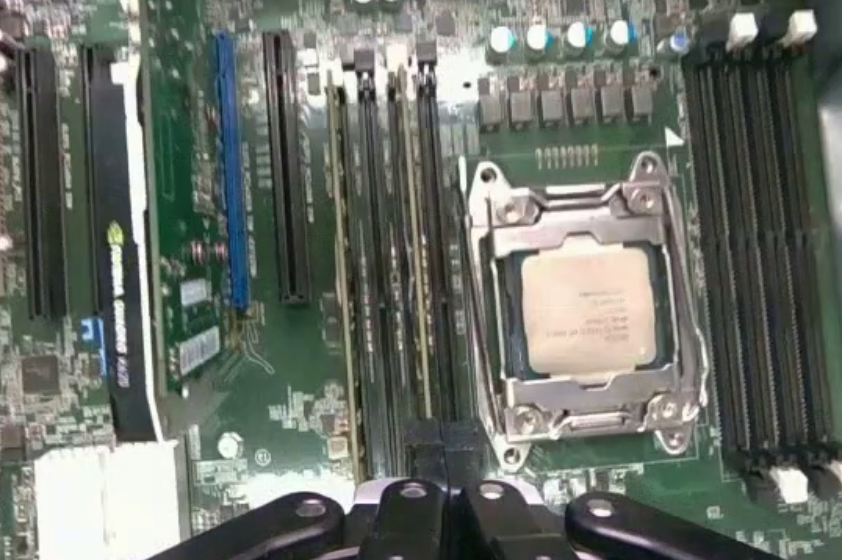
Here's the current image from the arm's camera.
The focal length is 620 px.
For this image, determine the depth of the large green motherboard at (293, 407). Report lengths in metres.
About 0.21 metres.
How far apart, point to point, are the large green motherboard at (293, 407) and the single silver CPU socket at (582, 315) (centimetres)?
About 10 centimetres.
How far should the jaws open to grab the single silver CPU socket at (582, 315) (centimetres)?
About 4 centimetres.
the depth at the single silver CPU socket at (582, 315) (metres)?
About 0.20 metres.
